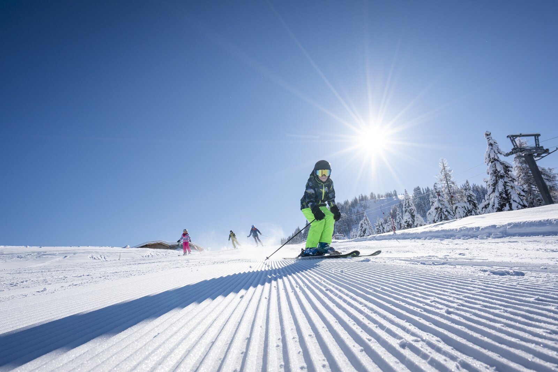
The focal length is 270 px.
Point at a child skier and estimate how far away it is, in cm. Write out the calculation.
Pixel: (320, 210)
Opposite edges: (319, 255), (320, 160)
Apparent span = sqrt((320 - 319)^2 + (255 - 160)^2) = 95 px
True span ≈ 122.7 cm
Depth = focal length * true span / apparent span = 270 * 122.7 / 95 = 348.7 cm
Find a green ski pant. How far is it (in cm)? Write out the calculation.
Pixel: (319, 227)
Opposite edges: (316, 246), (321, 206)
Apparent span = sqrt((321 - 316)^2 + (246 - 206)^2) = 40 px
True span ≈ 52.0 cm
Depth = focal length * true span / apparent span = 270 * 52.0 / 40 = 351.0 cm
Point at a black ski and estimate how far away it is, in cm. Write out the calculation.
Pixel: (330, 256)
Opposite edges: (283, 259), (360, 253)
Apparent span = sqrt((360 - 283)^2 + (259 - 253)^2) = 77 px
True span ≈ 85.7 cm
Depth = focal length * true span / apparent span = 270 * 85.7 / 77 = 300.5 cm
